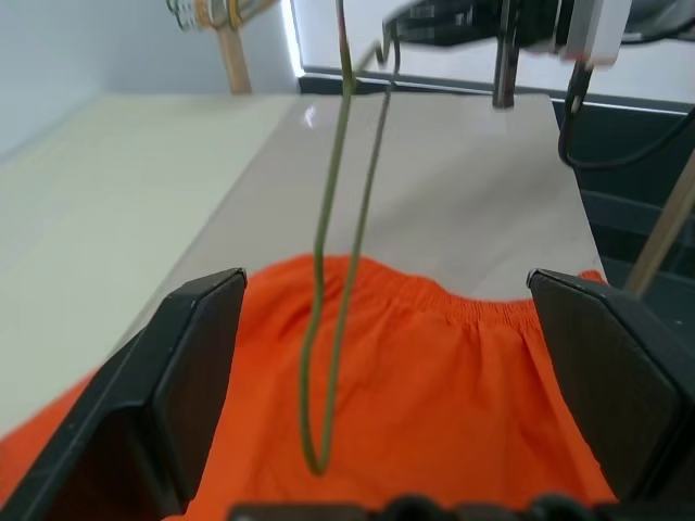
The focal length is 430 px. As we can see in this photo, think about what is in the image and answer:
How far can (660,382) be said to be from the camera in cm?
6.2

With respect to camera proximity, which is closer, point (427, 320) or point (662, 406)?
point (662, 406)

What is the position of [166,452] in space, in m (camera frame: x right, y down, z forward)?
(-0.027, 0.029, 0.063)

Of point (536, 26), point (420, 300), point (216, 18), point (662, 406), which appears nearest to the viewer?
point (662, 406)

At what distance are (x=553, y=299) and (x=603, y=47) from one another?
18.6 centimetres

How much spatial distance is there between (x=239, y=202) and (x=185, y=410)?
1.483 ft

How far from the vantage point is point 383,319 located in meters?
0.321

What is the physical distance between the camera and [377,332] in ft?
1.033

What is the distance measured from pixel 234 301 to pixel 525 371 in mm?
244

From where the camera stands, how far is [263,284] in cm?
33.6

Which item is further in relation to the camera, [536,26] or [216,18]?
[216,18]

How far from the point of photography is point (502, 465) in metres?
0.245

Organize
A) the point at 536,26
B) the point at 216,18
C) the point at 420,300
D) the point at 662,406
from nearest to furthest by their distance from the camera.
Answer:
the point at 662,406
the point at 536,26
the point at 420,300
the point at 216,18

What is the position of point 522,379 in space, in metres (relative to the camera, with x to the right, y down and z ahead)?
(0.114, 0.080, 0.279)

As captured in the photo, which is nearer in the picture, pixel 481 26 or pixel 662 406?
pixel 662 406

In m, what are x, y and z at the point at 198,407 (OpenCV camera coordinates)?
(-0.026, 0.025, 0.072)

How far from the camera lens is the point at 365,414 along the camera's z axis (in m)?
0.275

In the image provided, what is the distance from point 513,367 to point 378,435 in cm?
10.1

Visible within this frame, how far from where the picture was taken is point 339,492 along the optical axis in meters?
0.242

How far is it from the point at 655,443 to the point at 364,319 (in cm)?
26.8

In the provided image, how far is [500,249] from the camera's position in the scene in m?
0.409

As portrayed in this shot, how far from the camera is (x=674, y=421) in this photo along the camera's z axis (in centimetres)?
6.1

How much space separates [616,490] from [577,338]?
0.089ft
